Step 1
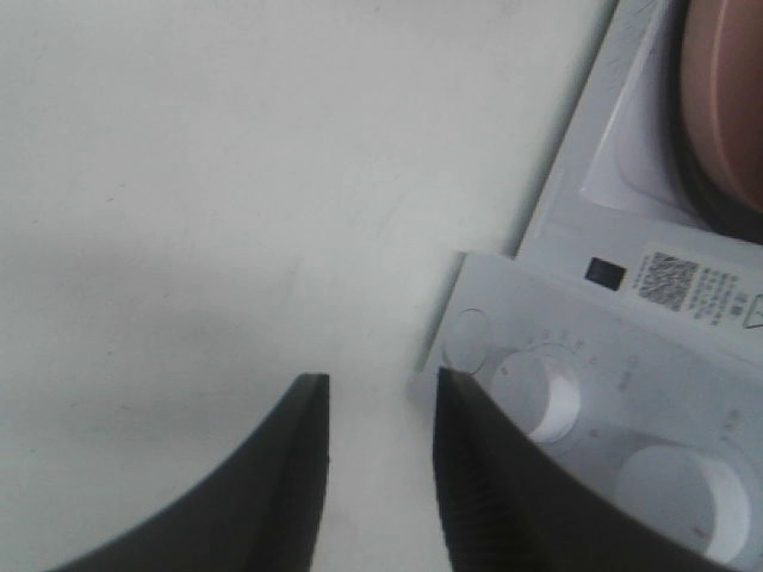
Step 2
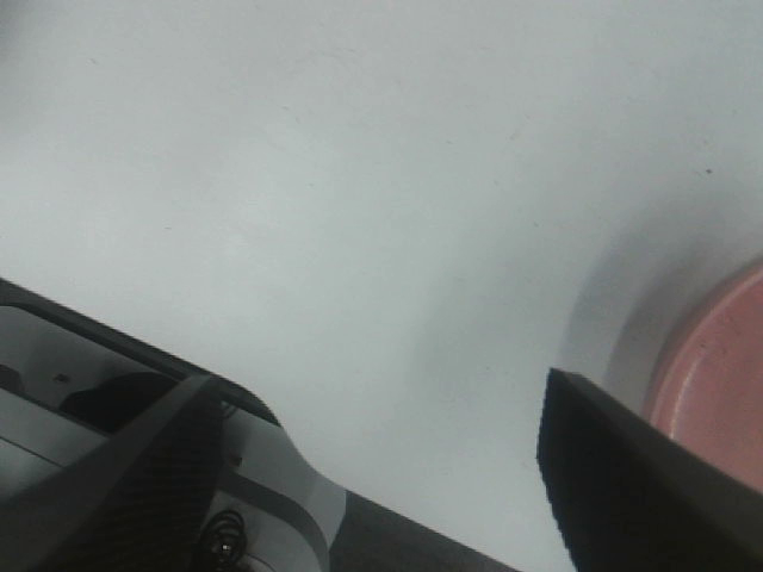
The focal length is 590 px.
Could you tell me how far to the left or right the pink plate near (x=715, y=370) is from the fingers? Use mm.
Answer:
Just about 154 mm right.
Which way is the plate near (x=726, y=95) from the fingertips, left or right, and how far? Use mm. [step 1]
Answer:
For the plate near (x=726, y=95): 191 mm right.
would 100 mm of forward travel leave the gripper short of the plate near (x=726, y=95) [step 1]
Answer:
Yes
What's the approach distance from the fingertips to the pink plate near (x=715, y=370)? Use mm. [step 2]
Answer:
That'd be 132 mm.
